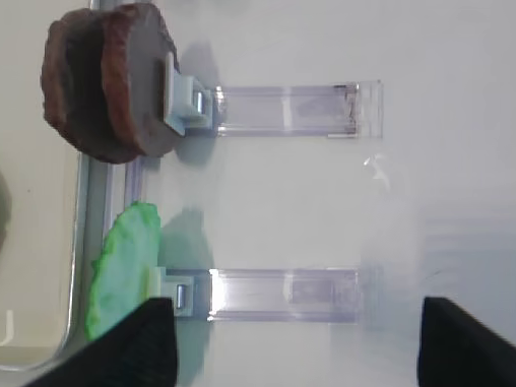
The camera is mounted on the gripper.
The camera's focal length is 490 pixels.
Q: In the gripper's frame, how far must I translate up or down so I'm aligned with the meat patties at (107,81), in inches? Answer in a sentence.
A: The TCP, moving up or down in the gripper's frame to center on the meat patties at (107,81), needs to go 1.7 inches up.
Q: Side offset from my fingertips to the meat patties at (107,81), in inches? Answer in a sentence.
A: The left-right offset of the meat patties at (107,81) with respect to the end effector is 3.9 inches left.
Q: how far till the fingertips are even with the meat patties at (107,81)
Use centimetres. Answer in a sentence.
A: Measured along the approach axis, the fingertips are short of the meat patties at (107,81) by 16.6 centimetres.
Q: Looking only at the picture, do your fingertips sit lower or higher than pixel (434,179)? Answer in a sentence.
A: The fingertips are lower in the picture.
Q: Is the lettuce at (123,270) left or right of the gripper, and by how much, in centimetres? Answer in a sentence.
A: Compared with the fingertips, the lettuce at (123,270) sits off to the side by 9.1 centimetres left.
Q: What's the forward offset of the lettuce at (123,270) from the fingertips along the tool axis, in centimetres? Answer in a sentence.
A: Counting only the direction the gripper points, the lettuce at (123,270) is ahead of the jaw tips by 13.1 centimetres.
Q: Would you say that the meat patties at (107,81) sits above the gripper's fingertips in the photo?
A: Yes.
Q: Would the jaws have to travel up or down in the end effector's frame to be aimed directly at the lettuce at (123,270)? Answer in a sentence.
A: In the gripper's own frame, pointing straight at the lettuce at (123,270) requires the gripper to move down.
